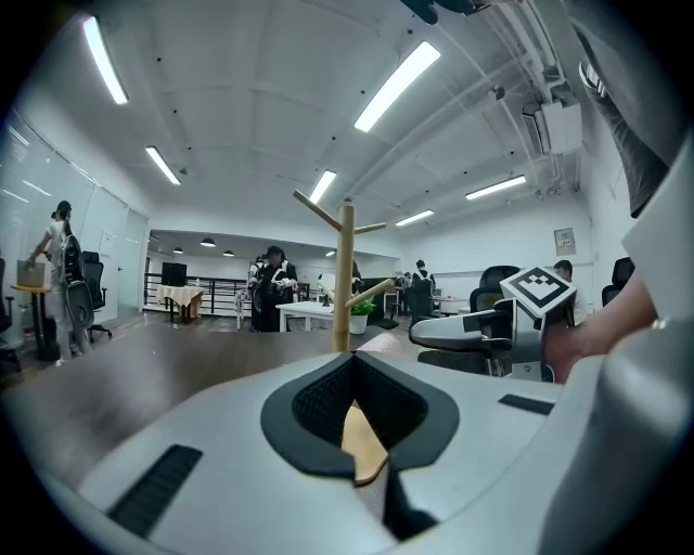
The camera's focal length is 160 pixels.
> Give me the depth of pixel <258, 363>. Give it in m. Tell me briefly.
Along the camera's viewing axis, pixel <258, 363> is 0.421 m out.
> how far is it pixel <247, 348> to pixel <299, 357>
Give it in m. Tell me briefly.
The real-world distance between pixel <247, 348> and pixel <299, 357> is approximately 0.203 m.
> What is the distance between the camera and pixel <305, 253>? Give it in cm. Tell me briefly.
The estimated depth of pixel <305, 253> from the camera is 584.7 cm.
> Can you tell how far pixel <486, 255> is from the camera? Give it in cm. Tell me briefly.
From the lens, pixel <486, 255> is about 376.2 cm away.
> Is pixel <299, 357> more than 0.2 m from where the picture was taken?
yes
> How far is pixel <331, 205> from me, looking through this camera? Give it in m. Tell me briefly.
Pixel <331, 205> has a depth from the camera of 4.915 m.
